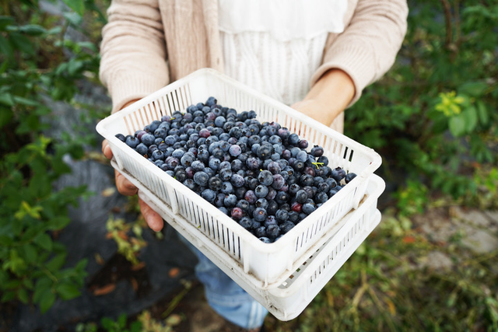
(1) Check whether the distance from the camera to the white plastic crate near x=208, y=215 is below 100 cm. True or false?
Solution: true
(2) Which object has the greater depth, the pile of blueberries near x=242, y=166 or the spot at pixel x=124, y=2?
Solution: The spot at pixel x=124, y=2 is the more distant one.
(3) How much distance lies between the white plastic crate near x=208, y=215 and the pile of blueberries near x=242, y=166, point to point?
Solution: That's roughly 8.3 cm.
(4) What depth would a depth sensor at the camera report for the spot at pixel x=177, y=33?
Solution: Roughly 68.6 cm from the viewpoint.
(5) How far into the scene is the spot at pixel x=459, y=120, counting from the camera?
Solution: Estimated at 77.6 cm.
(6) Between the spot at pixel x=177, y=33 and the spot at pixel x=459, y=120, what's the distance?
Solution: Somewhere around 48.5 cm.
